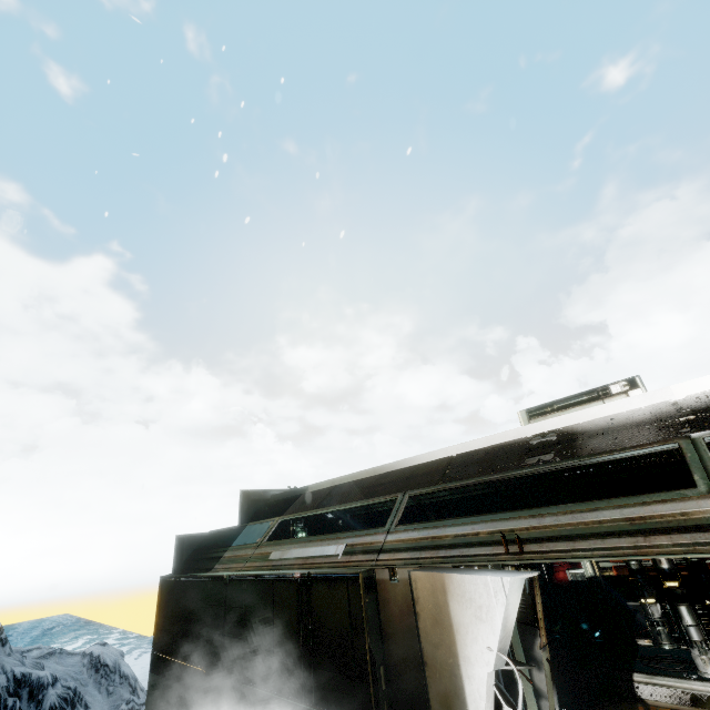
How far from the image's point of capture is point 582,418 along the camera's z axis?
5.84 m

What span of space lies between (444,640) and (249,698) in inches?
165

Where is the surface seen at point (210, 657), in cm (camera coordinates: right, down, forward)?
(-263, 550, 645)

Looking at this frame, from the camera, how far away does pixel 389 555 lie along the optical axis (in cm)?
467

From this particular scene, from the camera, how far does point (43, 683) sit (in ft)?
29.7

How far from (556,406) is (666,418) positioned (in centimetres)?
406

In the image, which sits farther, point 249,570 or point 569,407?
point 569,407

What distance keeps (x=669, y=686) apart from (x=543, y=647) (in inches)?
257

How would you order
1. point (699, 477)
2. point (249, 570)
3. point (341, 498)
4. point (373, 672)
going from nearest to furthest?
point (699, 477) → point (373, 672) → point (249, 570) → point (341, 498)

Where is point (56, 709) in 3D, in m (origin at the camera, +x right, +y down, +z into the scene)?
(-7.45, 8.83, 8.84)

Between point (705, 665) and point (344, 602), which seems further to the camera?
point (705, 665)

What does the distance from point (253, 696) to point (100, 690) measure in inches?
380

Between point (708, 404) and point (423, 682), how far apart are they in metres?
4.75

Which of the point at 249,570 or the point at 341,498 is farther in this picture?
the point at 341,498

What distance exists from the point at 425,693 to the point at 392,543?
1.51m

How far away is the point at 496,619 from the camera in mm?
2758

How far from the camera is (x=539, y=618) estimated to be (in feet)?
10.9

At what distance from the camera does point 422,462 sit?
785 centimetres

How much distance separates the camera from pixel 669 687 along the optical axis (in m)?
6.70

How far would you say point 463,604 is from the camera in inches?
122

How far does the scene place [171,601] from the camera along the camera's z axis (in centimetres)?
812

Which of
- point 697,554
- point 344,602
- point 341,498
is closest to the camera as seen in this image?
point 697,554

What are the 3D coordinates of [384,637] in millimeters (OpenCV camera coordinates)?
(357, 3427, 4309)
